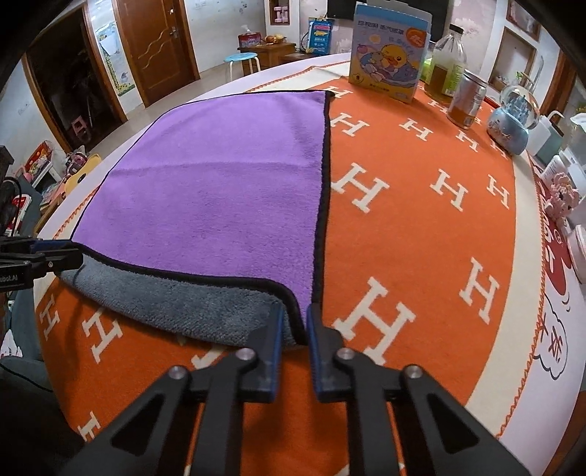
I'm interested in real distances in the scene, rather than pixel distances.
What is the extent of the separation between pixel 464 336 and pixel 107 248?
32.6cm

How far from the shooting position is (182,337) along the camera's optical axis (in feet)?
0.440

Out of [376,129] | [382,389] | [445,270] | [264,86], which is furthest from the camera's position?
[264,86]

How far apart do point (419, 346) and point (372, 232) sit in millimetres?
95

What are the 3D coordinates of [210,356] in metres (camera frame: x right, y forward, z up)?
(-0.055, 0.128, -0.069)

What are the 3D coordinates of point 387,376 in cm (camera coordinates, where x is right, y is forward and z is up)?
(3.5, 6.8, -4.6)

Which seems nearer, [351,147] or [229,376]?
[229,376]

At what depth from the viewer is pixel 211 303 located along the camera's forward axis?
0.132 m

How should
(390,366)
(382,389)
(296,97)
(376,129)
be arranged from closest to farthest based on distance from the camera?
(382,389) → (390,366) → (376,129) → (296,97)

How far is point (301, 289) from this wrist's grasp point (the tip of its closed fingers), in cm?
2.1

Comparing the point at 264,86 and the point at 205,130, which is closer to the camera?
the point at 205,130

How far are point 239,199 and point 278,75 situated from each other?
1.179ft

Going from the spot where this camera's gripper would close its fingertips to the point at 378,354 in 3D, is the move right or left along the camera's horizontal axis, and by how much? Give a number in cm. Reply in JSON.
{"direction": "right", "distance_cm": 5.4}

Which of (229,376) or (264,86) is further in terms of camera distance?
(264,86)

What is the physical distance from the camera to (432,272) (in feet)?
0.501

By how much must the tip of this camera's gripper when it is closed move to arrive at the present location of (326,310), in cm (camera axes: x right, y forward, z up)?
(2.0, 1.4, -0.2)

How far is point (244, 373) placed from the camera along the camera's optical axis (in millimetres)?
70

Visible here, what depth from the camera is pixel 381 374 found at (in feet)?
0.228

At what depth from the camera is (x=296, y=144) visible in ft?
0.706

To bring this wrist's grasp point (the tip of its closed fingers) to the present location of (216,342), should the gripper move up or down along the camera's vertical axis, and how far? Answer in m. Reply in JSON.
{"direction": "down", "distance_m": 0.020}

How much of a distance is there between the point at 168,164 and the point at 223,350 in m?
0.207

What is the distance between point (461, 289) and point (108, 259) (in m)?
0.300

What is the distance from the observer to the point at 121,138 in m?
1.711

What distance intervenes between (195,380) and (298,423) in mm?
82

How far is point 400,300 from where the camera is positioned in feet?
0.472

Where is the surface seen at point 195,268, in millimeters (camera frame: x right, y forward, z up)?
(-73, 154, -12)

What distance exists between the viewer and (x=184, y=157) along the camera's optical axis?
21.6 cm
